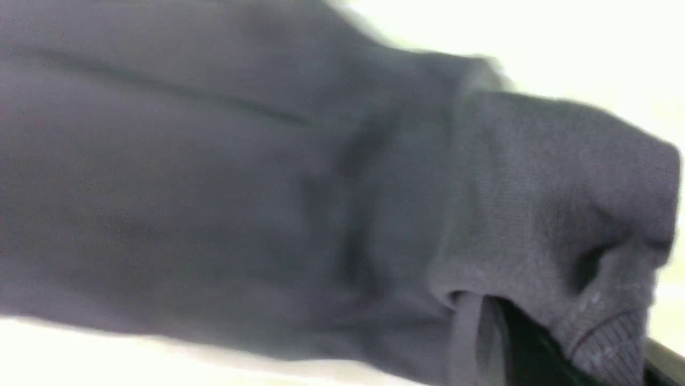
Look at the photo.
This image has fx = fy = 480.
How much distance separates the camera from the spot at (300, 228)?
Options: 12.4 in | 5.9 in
12.4 in
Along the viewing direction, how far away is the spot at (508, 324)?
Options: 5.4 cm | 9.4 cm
9.4 cm
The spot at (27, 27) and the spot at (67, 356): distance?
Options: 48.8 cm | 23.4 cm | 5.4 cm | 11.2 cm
23.4 cm
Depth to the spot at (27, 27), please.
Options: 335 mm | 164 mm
335 mm
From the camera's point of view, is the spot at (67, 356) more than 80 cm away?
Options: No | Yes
No
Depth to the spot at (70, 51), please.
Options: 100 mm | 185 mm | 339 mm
339 mm
